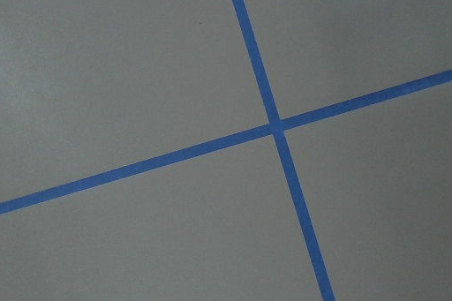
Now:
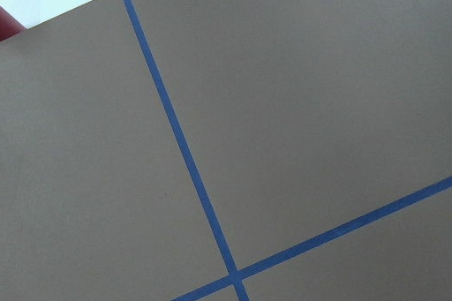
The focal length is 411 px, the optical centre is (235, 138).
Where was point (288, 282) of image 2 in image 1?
[338, 138]
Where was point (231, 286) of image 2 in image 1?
[271, 136]
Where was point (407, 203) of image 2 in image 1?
out of view
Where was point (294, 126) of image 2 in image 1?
out of view
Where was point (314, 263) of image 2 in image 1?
[372, 121]
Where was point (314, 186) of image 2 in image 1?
[385, 33]
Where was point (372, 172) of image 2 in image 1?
out of view
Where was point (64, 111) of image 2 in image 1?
out of view
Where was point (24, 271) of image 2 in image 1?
[21, 94]
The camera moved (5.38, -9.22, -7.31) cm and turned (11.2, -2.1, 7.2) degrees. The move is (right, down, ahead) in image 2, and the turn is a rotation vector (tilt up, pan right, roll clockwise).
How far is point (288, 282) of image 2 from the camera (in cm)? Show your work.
Same point in image 1: (338, 138)
Lens distortion: small
Without the rotation = (338, 138) rotated by (-11.2, 2.1, -7.2) degrees = (360, 205)
Shift in y = 205 − 282 = -77 px
Pixels from centre = 205 − 138 = 67 px
Depth = (focal length × move down − pixels from centre × move ahead) / shift = (411 × (-9.22) − 67 × (-7.31)) / (-77) = (-3789.42 − (-489.77)) / (-77) = -3299.65 / (-77) = 42.9 cm
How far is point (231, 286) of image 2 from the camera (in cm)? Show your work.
Same point in image 1: (271, 136)
Lens distortion: small
Without the rotation = (271, 136) rotated by (-11.2, 2.1, -7.2) degrees = (292, 212)
Shift in y = 212 − 286 = -74 px
Pixels from centre = 212 − 138 = 74 px
Depth = (focal length × move down − pixels from centre × move ahead) / shift = (411 × (-9.22) − 74 × (-7.31)) / (-74) = (-3789.42 − (-540.94)) / (-74) = -3248.48 / (-74) = 43.9 cm
